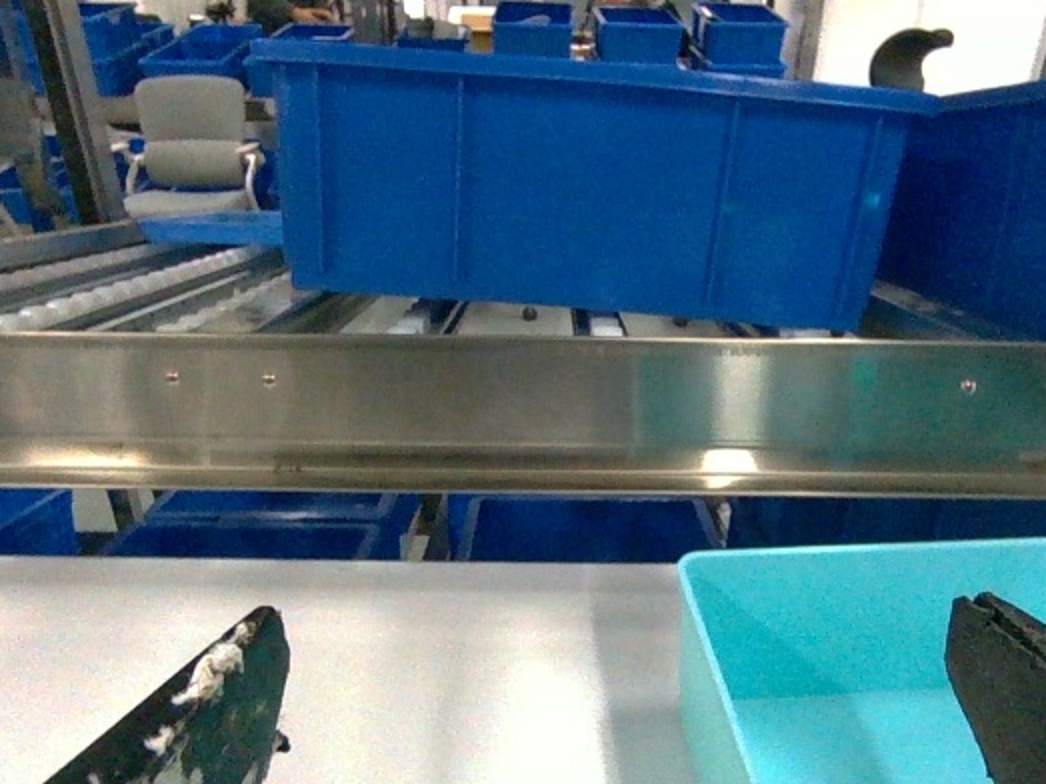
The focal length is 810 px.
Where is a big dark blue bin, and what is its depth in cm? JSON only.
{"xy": [527, 181], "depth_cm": 57.9}
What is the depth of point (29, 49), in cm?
107.6
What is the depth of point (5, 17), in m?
1.060
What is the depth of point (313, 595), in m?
0.535
